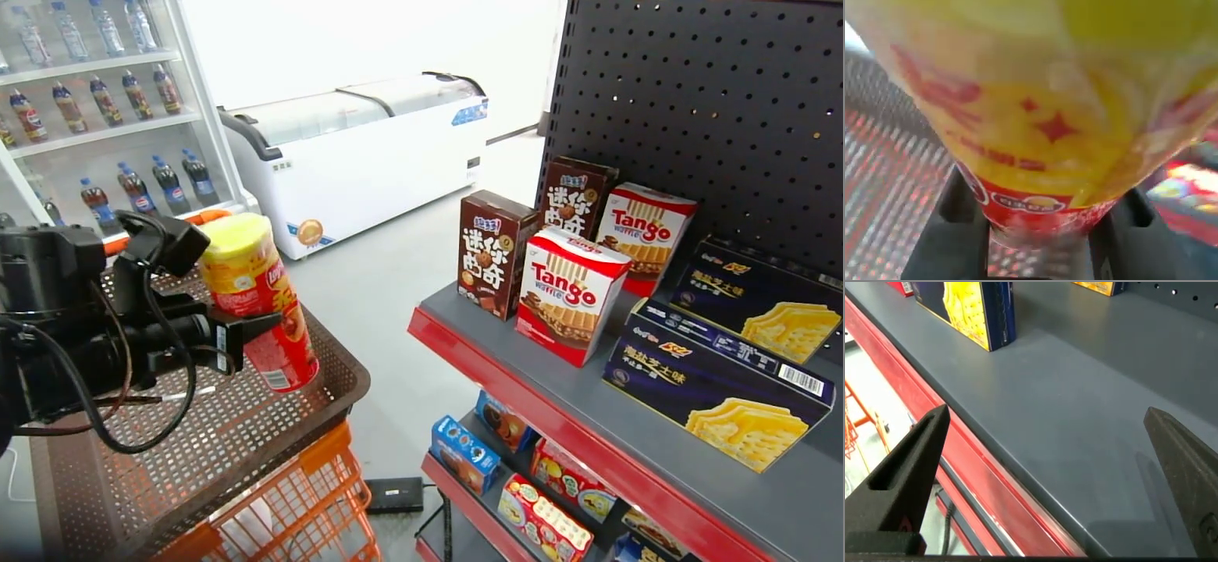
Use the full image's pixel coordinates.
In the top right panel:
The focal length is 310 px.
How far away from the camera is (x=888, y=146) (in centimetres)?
31.6

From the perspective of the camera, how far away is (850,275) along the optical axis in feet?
0.861

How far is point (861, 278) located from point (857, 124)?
15.8 cm

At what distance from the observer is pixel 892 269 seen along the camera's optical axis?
26.9 centimetres

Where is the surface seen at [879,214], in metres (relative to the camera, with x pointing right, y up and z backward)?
(-0.149, -0.073, -0.288)

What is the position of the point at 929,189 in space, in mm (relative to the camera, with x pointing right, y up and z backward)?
(-104, -50, -304)

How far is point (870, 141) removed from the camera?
0.316 m

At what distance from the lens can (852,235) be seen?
27.7 centimetres

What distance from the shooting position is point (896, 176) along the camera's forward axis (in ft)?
1.002

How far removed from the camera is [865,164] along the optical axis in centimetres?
30.6

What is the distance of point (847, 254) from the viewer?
270mm

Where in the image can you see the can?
(1075, 117)
